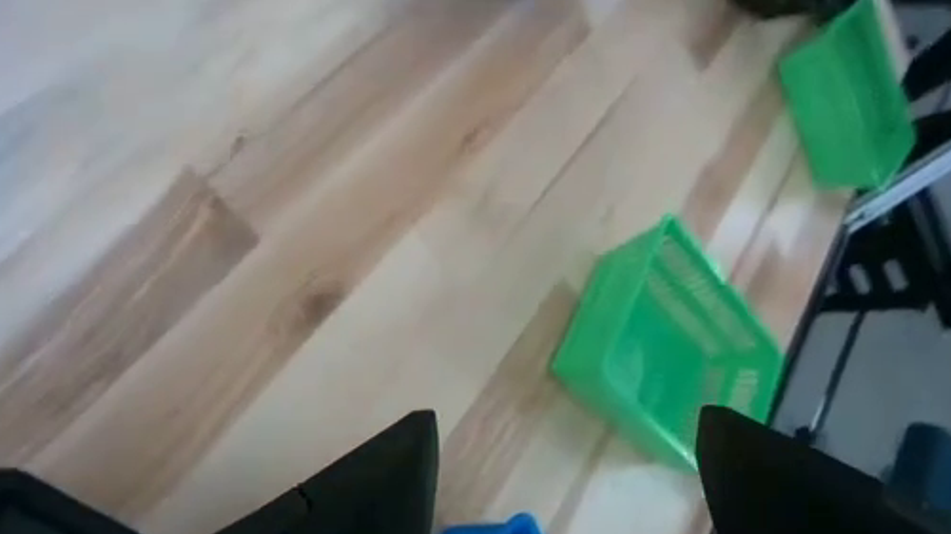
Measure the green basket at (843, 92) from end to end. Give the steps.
Real size ≈ 15.2 cm
Opposite edges: (824, 30), (875, 187)
Apparent size = sqrt((875 - 824)^2 + (187 - 30)^2) = 165 px
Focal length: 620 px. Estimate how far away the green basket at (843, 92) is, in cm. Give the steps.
Distance from the camera = focal length * real size / apparent size = 620 * 15.2 / 165 = 57.1 cm
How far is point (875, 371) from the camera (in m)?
2.571
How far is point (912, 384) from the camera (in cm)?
275.5
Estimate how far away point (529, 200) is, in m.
0.363
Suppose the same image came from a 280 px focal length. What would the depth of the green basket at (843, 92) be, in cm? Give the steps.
Distance from the camera = focal length * real size / apparent size = 280 * 15.2 / 165 = 25.8 cm
